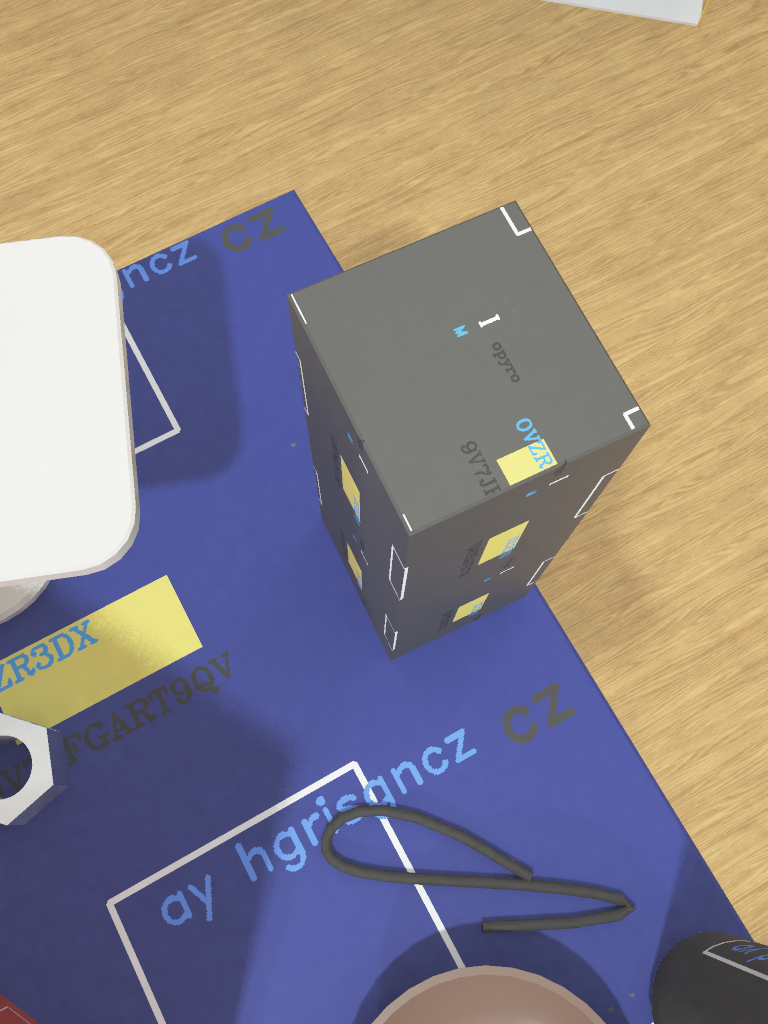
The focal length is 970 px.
Question: What's the distance to the box near <455, 421> from the camera position?
Answer: 23.5 cm

Question: Could you work out the distance between the point at <129, 473> and the box near <455, 421>?
Answer: 11.4 cm

Question: What margin of depth does the point at <10, 664> have over the point at <442, 326>?
Answer: 16.9 cm

Question: Distance, the point at <333, 493> to the point at <421, 986>?
Answer: 18.3 cm

Question: How much further from the lens than the point at <333, 493> is the point at <596, 570>?
Answer: 105.3 cm

Question: What is the distance between the camera and the point at <129, 473>?
Answer: 29.7 cm

Question: Estimate how far from the lens the point at <319, 846> is.
Answer: 39.2 cm

